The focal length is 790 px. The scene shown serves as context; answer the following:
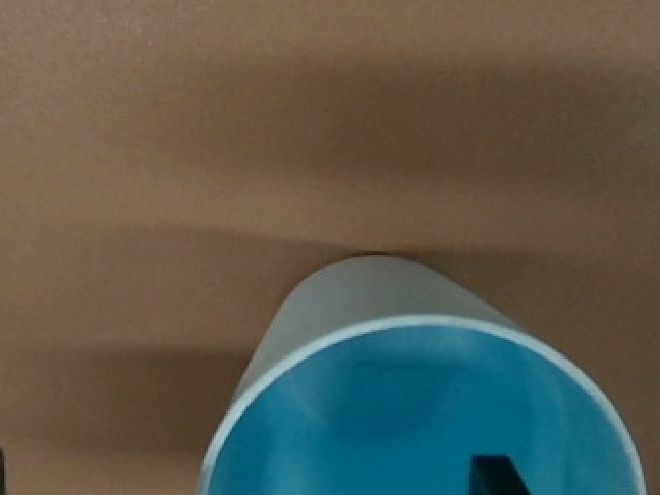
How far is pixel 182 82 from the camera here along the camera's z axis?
0.198 metres

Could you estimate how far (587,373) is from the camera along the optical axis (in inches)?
8.72

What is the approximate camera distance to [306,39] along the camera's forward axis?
0.647 feet

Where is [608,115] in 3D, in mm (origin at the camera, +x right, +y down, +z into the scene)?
(71, -34, 205)

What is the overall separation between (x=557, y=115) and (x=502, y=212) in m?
0.029

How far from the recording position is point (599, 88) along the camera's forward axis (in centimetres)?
20.4

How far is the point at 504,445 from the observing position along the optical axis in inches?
7.75

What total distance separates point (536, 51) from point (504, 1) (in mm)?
15

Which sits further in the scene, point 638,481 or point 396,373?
point 396,373

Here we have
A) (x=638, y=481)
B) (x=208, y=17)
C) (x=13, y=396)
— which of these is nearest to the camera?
(x=638, y=481)

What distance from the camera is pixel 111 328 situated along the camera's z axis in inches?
8.37

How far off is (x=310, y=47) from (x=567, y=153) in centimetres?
7.2

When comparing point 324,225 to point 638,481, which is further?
point 324,225

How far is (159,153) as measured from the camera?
7.96 inches

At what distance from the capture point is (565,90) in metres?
0.203

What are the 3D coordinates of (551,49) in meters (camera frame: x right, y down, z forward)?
(0.056, -0.050, 0.201)

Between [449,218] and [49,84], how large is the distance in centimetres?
10.9

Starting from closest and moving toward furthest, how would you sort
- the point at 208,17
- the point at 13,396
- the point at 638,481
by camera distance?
the point at 638,481
the point at 208,17
the point at 13,396

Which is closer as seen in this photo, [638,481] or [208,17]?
[638,481]

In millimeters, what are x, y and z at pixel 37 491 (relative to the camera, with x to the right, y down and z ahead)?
(-82, 69, 222)

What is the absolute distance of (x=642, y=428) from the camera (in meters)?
0.226

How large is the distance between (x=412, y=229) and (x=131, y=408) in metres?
0.091

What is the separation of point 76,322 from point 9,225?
32 millimetres
